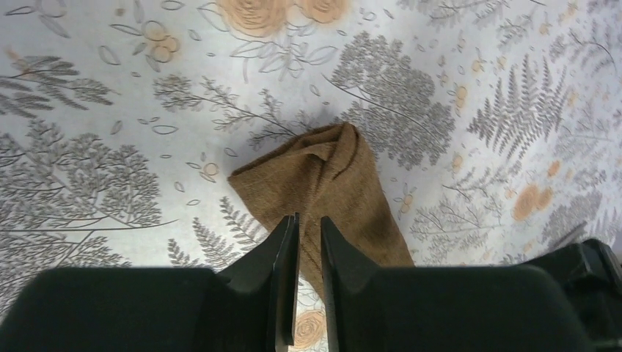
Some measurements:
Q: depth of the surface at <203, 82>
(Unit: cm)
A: 15.9
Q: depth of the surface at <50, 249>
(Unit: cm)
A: 15.1
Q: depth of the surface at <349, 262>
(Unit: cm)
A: 8.7
